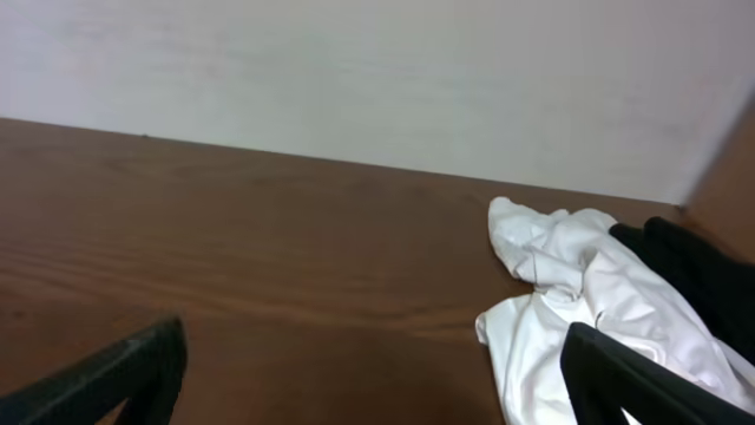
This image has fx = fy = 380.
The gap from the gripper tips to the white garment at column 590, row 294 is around 32.4cm.
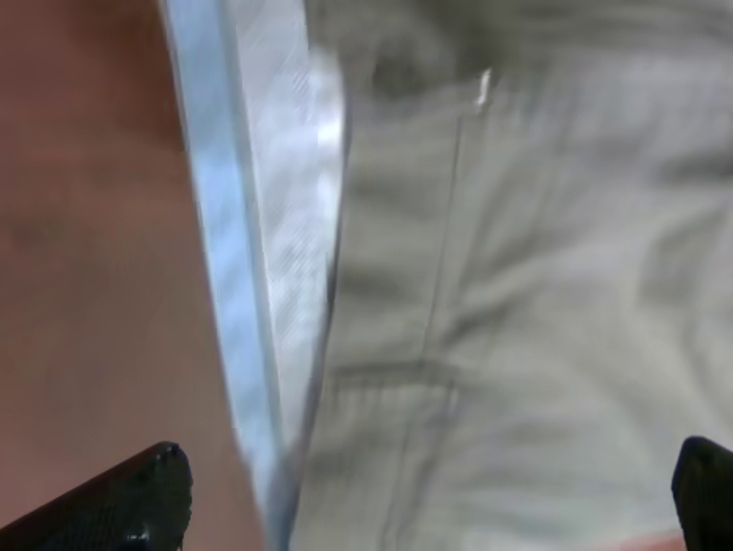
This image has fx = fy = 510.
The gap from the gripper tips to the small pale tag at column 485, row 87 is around 13.0cm.
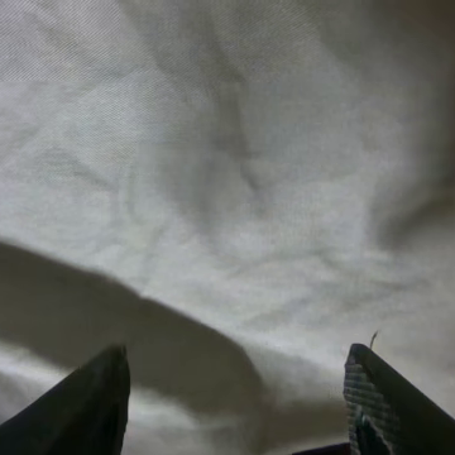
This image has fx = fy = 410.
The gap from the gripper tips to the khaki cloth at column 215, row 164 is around 5.1cm.
